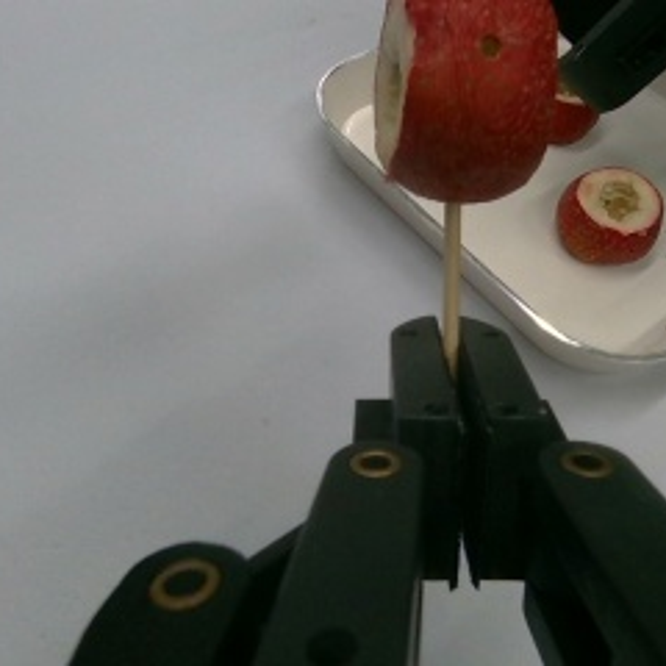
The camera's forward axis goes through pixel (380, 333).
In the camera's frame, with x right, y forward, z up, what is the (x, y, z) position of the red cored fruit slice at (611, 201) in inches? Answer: (2.8, 7.3, 1.6)
